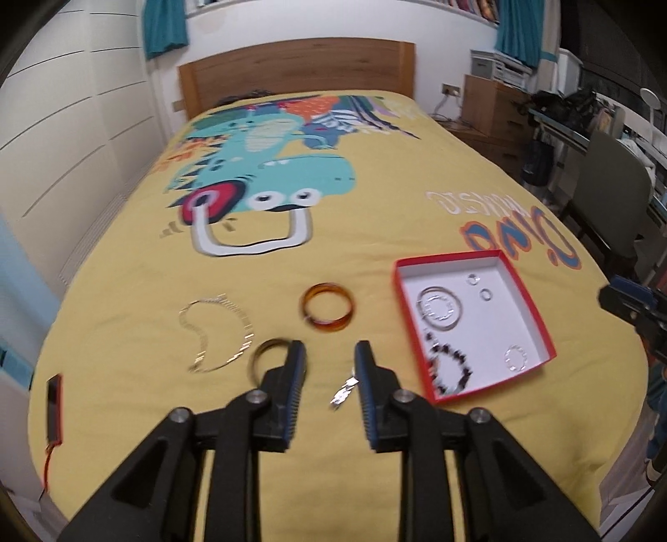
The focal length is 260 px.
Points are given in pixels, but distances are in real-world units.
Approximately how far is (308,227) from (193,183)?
1.484 feet

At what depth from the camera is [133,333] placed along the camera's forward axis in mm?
334

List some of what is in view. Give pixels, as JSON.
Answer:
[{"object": "chain", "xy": [216, 333]}]

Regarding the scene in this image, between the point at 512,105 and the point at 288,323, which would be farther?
the point at 512,105

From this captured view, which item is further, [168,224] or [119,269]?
[168,224]

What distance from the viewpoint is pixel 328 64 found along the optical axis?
1192 millimetres

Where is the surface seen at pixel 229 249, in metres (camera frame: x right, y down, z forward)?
(-0.183, -0.057, 0.441)

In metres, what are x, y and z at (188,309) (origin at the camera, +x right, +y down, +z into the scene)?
(-0.225, 0.045, 0.361)

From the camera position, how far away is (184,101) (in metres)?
1.199

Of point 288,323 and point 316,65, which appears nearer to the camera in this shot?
point 288,323

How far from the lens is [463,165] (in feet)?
2.295

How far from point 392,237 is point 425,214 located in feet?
0.384

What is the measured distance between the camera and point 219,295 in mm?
377

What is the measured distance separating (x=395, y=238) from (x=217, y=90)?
1.643 metres

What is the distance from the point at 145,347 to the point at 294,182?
1.598 ft

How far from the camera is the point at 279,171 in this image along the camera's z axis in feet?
2.104

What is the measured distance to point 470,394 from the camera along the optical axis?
241mm

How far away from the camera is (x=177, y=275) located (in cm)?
41.0
